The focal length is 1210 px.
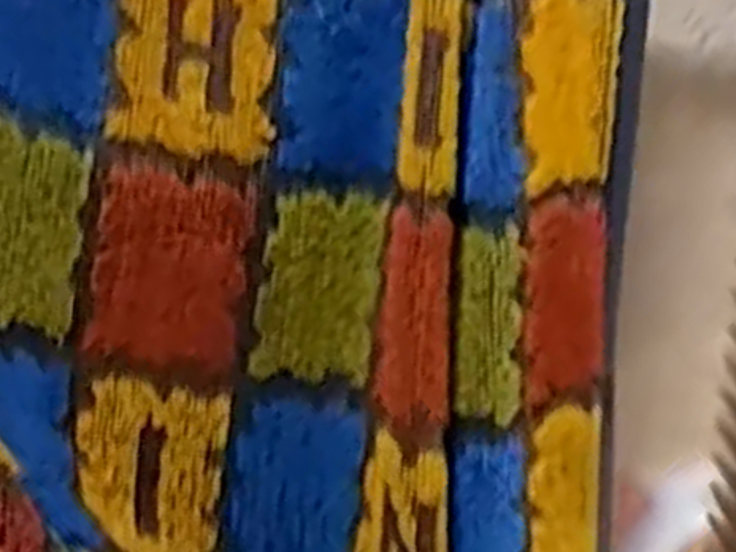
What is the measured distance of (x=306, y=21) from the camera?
257mm

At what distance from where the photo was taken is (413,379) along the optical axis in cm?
25.6

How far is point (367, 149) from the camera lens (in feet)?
0.90

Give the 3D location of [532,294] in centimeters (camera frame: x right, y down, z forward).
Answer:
(3.6, 0.4, 26.5)

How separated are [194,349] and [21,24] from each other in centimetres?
8.0

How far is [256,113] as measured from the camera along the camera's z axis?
26.0cm

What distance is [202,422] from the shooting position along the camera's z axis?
279 mm

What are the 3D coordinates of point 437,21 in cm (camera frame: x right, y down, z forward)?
(1.4, -5.3, 25.0)

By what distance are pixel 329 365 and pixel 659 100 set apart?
13.3 centimetres

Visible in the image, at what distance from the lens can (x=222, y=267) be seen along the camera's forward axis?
0.27 metres

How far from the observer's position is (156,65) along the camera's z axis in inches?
10.12

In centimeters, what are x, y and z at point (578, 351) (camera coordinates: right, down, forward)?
(4.7, 1.7, 27.0)

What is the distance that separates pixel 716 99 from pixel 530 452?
0.13 m

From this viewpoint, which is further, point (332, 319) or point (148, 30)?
point (332, 319)

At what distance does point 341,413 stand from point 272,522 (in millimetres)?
30

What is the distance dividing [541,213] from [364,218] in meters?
0.04

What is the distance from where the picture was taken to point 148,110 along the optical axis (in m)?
0.26

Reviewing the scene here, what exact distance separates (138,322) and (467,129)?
0.277ft

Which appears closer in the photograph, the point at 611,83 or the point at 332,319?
the point at 611,83

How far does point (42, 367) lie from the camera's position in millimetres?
269
